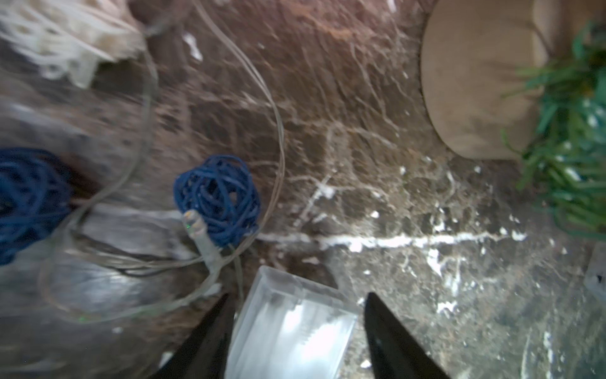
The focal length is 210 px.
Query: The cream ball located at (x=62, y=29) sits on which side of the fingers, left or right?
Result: left
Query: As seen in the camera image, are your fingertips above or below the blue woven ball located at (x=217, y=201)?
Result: below
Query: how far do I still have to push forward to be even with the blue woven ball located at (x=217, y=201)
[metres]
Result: 0.010 m
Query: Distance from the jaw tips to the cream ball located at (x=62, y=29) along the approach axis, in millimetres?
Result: 15 mm
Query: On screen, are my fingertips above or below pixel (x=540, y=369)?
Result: above
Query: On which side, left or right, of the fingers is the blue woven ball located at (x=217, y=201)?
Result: left
